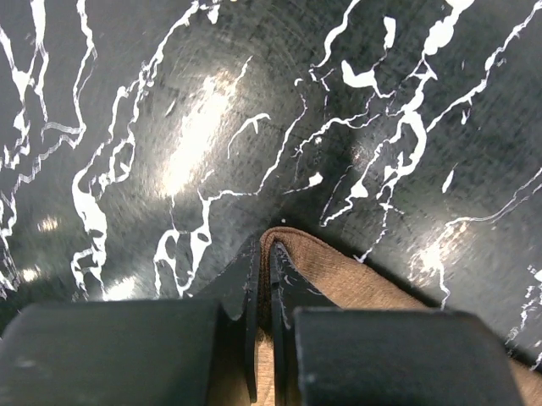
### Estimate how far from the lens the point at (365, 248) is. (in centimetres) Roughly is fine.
16 centimetres.

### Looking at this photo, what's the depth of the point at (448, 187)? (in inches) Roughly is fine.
6 inches.

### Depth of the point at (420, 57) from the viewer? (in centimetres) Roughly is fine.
13 centimetres.

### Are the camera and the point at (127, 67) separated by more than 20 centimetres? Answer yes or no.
No.

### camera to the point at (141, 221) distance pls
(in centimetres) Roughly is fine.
18 centimetres.

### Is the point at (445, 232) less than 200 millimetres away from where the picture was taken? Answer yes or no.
Yes.

